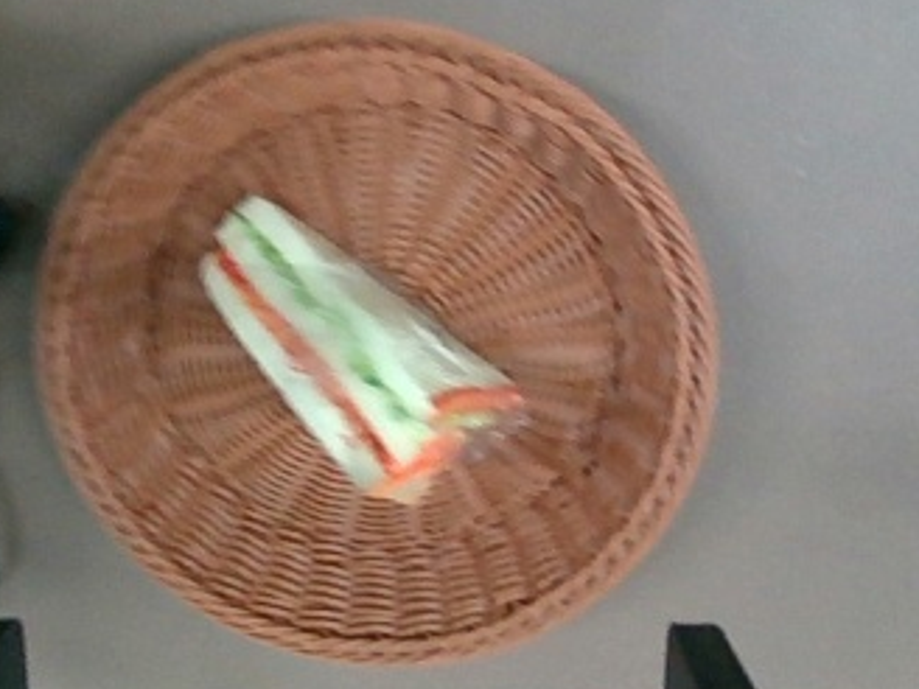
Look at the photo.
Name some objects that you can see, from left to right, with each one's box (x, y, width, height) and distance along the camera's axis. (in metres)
- brown wicker basket: [39, 22, 678, 642]; 0.490 m
- wrapped sandwich: [202, 196, 322, 308]; 0.409 m

